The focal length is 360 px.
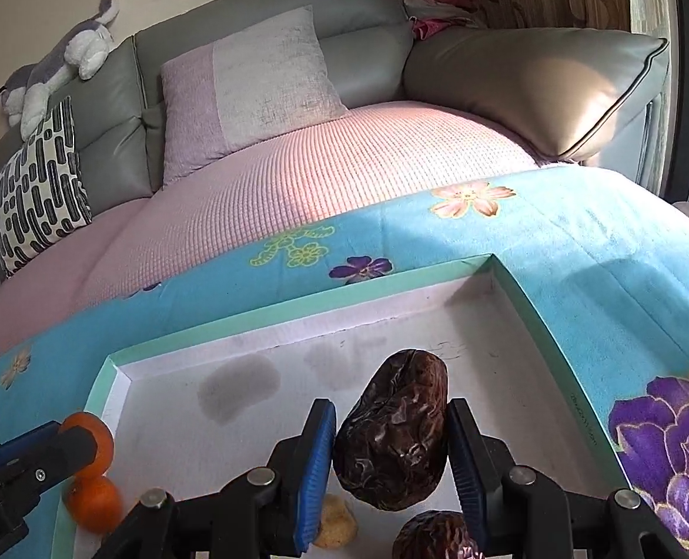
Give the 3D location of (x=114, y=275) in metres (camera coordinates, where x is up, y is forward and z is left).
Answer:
(0.014, 0.438, 0.328)

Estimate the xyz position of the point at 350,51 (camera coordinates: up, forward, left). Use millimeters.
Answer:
(582, 784, 3)

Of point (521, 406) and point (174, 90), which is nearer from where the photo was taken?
point (521, 406)

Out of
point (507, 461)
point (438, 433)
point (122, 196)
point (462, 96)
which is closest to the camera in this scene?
point (507, 461)

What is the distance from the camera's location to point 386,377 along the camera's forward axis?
0.386 ft

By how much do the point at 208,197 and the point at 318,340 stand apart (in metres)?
0.372

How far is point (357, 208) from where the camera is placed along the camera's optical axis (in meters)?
0.364

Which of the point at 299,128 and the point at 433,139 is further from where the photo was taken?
the point at 299,128

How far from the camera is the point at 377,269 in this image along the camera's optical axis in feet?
0.889

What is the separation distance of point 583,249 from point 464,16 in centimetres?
102.0

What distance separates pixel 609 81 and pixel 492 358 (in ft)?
1.436

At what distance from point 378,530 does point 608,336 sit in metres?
0.164

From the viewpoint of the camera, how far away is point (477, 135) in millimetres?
450

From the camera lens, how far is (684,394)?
4.63 inches

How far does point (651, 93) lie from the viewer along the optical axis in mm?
328

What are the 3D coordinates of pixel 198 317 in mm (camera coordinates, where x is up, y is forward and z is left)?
(-30, 288, 124)

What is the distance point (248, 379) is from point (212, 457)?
57mm

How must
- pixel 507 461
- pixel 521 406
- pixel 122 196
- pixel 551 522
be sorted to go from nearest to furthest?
1. pixel 551 522
2. pixel 507 461
3. pixel 521 406
4. pixel 122 196

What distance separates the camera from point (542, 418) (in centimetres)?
14.5

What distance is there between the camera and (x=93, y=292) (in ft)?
1.430

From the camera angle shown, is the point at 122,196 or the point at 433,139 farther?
the point at 122,196

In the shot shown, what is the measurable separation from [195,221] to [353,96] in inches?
22.00

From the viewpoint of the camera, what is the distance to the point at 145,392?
235 mm
